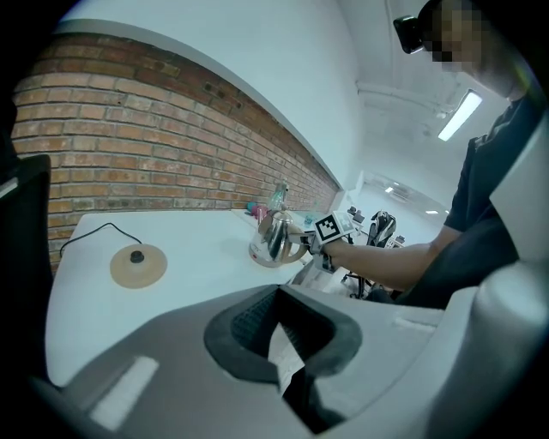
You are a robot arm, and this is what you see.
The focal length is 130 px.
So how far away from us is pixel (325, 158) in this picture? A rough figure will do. 52 inches
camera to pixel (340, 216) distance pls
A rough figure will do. 12 inches
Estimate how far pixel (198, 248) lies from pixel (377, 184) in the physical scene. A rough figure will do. 223 inches
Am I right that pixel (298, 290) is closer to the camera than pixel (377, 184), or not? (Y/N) Y
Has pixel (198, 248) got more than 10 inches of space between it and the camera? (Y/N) Y
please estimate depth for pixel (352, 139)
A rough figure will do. 68 inches
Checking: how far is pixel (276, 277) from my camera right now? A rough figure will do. 17 inches
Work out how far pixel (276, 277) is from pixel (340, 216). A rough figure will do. 12 inches
